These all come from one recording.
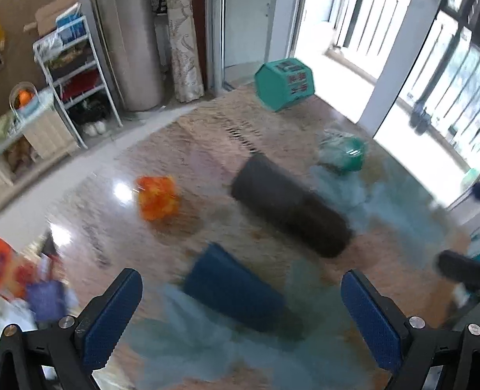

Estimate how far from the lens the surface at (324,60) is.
214.6 centimetres

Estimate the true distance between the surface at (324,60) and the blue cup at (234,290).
260.4 centimetres

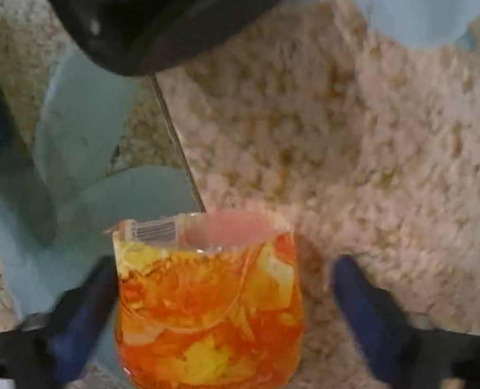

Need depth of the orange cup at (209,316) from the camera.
8.1 centimetres

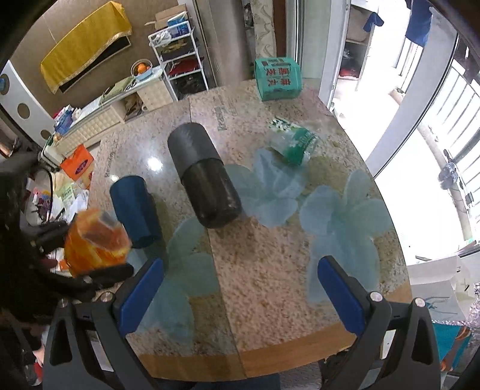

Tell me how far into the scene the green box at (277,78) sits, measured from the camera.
32.0 centimetres

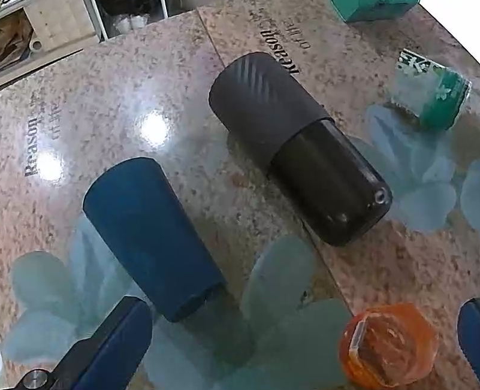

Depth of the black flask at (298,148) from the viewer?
27.4 centimetres

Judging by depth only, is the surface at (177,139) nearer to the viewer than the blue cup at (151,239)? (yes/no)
no

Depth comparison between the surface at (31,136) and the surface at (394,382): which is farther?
the surface at (31,136)

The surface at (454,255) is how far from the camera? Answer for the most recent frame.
29.0 centimetres

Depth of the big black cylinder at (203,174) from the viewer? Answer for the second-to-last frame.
25.6 centimetres

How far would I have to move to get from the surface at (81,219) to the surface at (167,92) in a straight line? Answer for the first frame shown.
158.1 centimetres

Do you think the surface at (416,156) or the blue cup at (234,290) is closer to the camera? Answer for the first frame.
the blue cup at (234,290)

